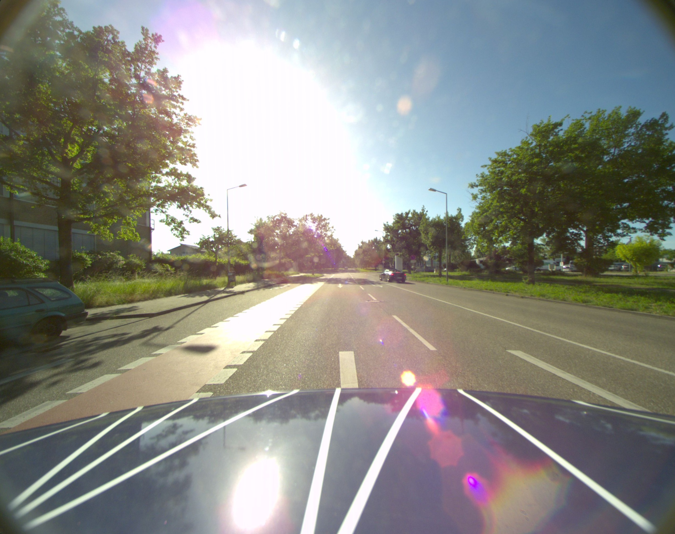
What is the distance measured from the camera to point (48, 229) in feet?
53.9

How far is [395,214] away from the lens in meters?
39.5

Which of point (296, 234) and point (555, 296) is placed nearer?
point (555, 296)

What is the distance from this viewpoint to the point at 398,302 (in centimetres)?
1084

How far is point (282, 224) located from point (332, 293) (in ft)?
115

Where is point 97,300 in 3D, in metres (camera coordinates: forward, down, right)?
(9.78, 1.27, -9.97)

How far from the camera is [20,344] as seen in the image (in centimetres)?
505

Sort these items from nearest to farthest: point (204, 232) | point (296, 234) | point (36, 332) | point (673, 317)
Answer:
point (36, 332) → point (673, 317) → point (204, 232) → point (296, 234)

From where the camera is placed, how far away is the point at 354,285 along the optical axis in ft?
68.0

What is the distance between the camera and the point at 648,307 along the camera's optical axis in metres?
8.41

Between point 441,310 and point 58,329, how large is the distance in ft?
36.7

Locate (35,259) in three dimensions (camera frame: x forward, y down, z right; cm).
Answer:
(1109, -49, -1420)

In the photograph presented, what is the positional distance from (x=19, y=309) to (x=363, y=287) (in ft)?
53.3

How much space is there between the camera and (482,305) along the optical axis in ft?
33.9

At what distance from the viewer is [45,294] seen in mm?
5570

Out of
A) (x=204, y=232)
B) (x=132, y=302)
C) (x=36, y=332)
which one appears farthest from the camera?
(x=204, y=232)

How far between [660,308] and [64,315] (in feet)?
59.5

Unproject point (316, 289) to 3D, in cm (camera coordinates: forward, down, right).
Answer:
(1782, 149, -166)

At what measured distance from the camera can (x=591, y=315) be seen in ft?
28.0

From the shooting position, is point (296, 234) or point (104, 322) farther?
point (296, 234)

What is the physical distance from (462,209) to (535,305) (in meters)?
18.1

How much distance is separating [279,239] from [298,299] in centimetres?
3348

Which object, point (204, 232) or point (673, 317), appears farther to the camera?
point (204, 232)
